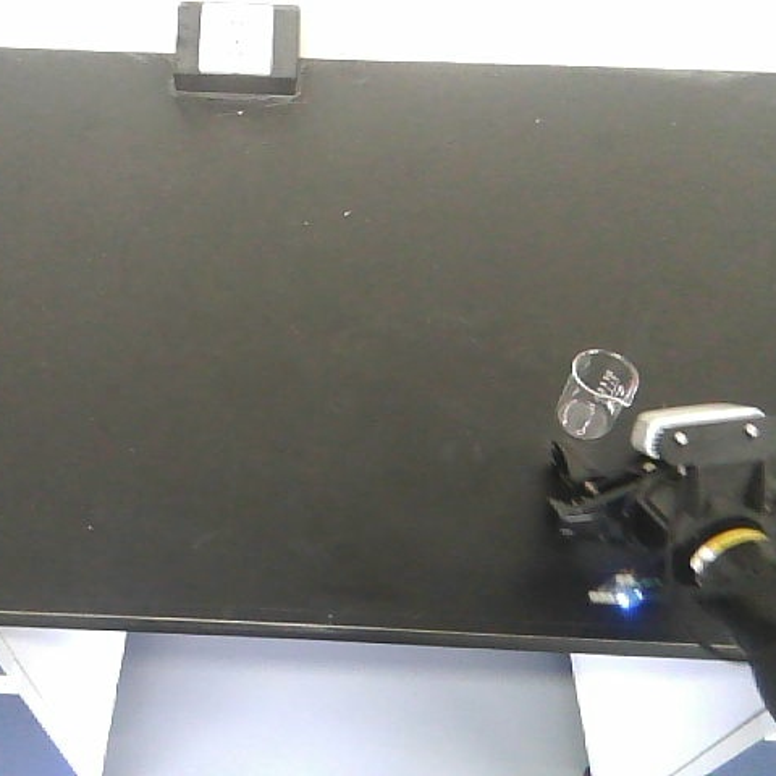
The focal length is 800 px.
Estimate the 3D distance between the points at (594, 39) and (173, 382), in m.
0.715
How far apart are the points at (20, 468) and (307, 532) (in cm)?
23.0
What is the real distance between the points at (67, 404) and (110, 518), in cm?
11.6
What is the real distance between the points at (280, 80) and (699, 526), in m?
0.701
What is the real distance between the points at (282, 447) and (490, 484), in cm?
16.3
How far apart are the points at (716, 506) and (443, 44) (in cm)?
72.1
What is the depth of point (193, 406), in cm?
65.2
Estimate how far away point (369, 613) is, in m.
0.540
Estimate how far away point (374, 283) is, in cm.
74.8
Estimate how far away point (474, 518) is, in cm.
58.8
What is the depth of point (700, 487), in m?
0.483
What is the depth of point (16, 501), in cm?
59.4
